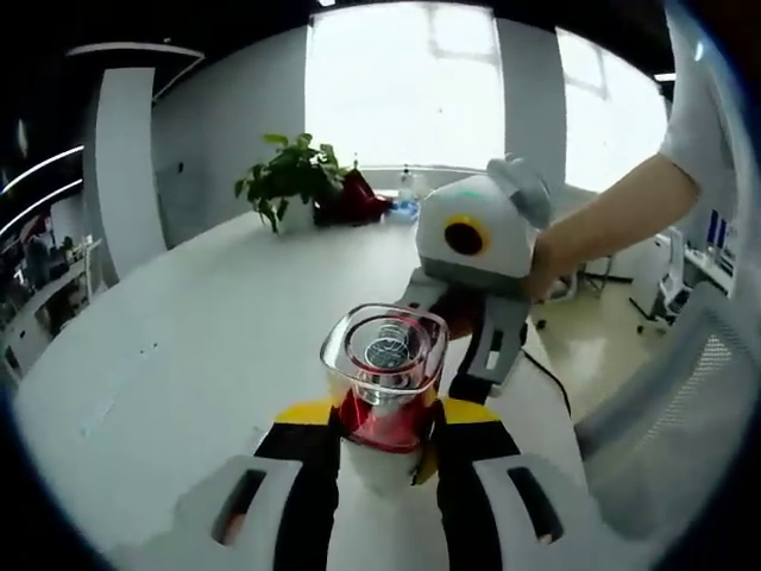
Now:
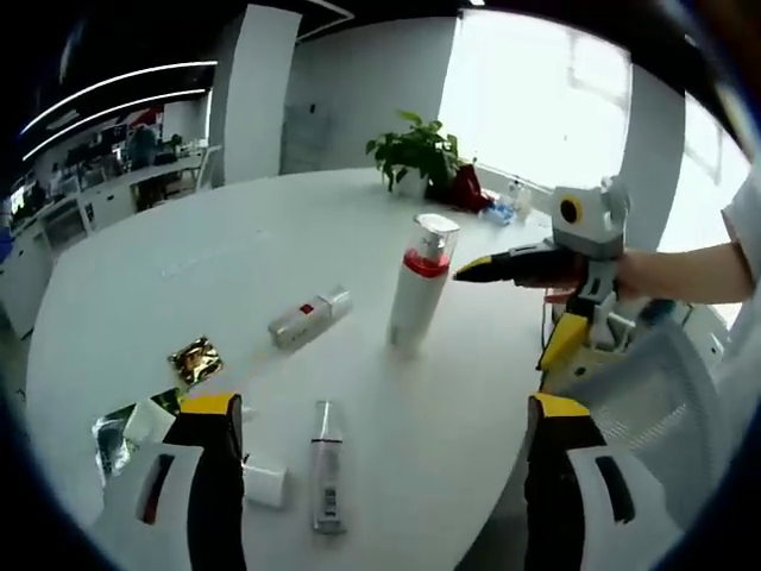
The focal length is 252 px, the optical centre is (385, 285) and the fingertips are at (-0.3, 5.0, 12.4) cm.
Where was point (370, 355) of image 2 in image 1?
[348, 514]
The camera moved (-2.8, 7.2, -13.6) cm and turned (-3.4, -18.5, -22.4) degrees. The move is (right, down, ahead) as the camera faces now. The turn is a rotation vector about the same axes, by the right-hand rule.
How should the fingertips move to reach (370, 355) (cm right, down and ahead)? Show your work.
Match in image 1: (348, 514)
Lens distortion: too large to triangulate
Depth by eye ≈ 29.4 cm
Right of the camera ≈ -1.8 cm
Down from the camera ≈ 8.4 cm
Offset = (right, down, depth) − fingertips = (-1.8, 8.4, 29.4) − (-0.3, 5.0, 12.4) = (-1.5, 3.4, 17.0) cm
Between the fingers? no
